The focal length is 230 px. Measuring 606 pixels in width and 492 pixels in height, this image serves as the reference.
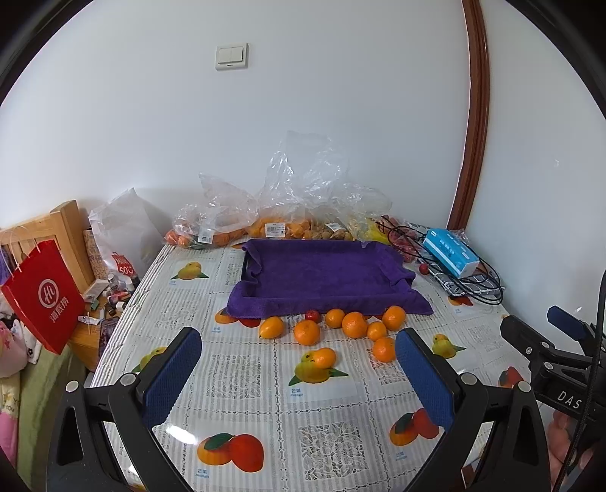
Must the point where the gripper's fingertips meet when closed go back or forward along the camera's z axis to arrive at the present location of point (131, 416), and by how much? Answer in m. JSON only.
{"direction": "back", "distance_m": 0.085}

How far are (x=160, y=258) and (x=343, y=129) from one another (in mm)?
608

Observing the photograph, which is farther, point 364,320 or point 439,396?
point 364,320

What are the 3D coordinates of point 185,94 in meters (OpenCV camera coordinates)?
(-0.322, -0.477, 0.468)

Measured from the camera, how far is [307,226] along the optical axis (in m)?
0.62

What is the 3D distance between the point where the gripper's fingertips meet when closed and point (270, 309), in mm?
261

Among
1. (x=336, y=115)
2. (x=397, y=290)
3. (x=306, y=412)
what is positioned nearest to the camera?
(x=306, y=412)

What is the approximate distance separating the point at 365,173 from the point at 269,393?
636mm

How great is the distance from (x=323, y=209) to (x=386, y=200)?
0.553 feet

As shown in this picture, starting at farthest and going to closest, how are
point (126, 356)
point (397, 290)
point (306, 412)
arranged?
point (397, 290)
point (126, 356)
point (306, 412)

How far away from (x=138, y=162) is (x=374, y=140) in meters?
0.74

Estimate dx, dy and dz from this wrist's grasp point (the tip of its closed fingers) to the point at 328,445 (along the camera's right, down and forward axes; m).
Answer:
(0.037, 0.188, 0.088)

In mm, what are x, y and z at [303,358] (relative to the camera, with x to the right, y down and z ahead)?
(7, 145, 331)

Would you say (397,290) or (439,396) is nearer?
(439,396)

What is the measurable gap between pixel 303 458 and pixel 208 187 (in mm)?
542

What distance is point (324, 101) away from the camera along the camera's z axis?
52.8cm

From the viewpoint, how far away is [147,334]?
0.33m

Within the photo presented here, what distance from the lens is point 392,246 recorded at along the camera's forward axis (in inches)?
23.02

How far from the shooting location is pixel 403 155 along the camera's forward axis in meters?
0.62

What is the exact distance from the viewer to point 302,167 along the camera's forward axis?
482 millimetres

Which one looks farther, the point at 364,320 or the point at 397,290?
the point at 397,290

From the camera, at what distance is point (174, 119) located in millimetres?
506

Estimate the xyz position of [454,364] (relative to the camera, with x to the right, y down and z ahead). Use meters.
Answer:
(0.268, 0.175, 0.306)

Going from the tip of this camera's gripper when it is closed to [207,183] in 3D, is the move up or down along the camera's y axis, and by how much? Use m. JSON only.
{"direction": "up", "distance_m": 0.218}

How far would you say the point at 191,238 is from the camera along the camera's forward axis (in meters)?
0.53

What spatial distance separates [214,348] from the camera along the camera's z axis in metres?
0.33

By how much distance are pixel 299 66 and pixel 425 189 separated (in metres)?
0.57
